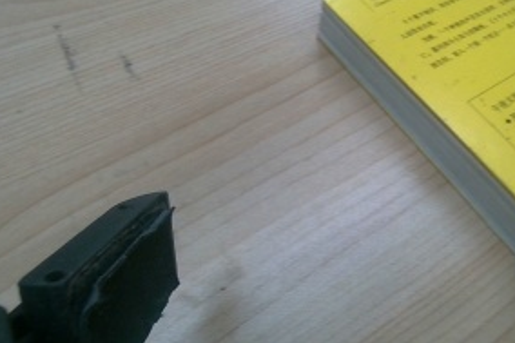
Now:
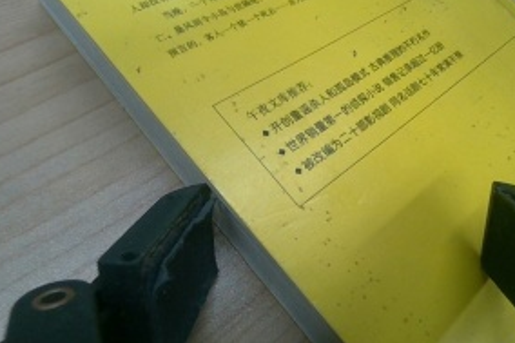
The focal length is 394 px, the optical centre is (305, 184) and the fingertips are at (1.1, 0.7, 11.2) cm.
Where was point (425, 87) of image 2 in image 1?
out of view
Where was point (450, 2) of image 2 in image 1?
out of view
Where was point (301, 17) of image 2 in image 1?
out of view
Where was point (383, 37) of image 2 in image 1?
out of view
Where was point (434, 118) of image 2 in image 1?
out of view
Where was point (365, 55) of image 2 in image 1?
out of view
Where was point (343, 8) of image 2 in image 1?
out of view
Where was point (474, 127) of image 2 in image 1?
out of view
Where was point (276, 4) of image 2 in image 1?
[498, 28]
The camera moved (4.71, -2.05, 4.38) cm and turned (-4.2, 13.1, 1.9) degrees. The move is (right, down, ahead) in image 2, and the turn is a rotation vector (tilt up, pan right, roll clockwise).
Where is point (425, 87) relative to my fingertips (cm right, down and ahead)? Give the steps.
In image 1: out of view, so can't triangulate
Depth by eye ≈ 12.2 cm
Right of the camera = (x − centre x) × depth / focal length = (425 − 305) × 12.2 / 394 = 3.7 cm
Down from the camera = (y − centre y) × depth / focal length = (87 − 184) × 12.2 / 394 = -3.0 cm
From the fingertips = (right, down, depth) − fingertips = (3.7, -3.0, 12.2) − (1.1, 0.7, 11.2) = (2.6, -3.7, 1.0) cm
Between the fingers? no
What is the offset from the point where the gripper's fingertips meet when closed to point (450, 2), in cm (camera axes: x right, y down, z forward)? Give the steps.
In image 1: out of view, so can't triangulate
Depth by eye ≈ 14.2 cm
Right of the camera = (x − centre x) × depth / focal length = (450 − 305) × 14.2 / 394 = 5.2 cm
Down from the camera = (y − centre y) × depth / focal length = (2 − 184) × 14.2 / 394 = -6.6 cm
From the fingertips = (right, down, depth) − fingertips = (5.2, -6.6, 14.2) − (1.1, 0.7, 11.2) = (4.1, -7.3, 3.0) cm
Between the fingers? no
